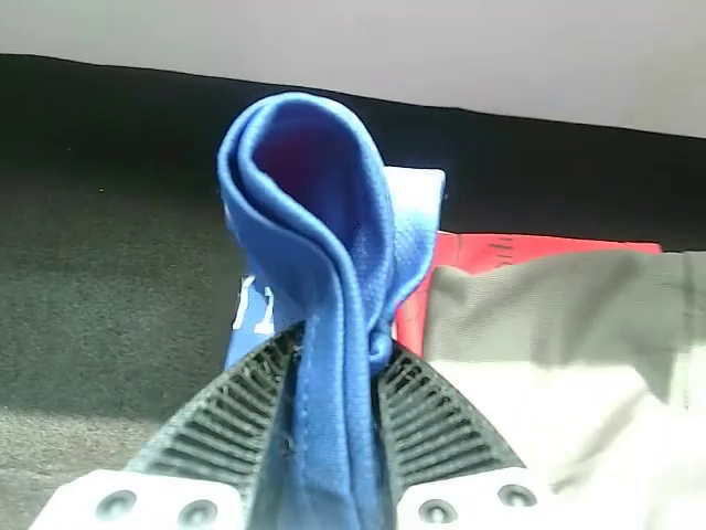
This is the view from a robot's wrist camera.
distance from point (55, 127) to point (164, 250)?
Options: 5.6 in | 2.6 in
5.6 in
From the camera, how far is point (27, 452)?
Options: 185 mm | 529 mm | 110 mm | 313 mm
313 mm
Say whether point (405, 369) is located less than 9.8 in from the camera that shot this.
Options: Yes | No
Yes
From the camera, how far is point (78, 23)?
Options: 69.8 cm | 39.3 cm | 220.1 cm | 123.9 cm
39.3 cm
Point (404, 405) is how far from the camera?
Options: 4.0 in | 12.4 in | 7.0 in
4.0 in
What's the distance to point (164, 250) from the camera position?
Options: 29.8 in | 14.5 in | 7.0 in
14.5 in
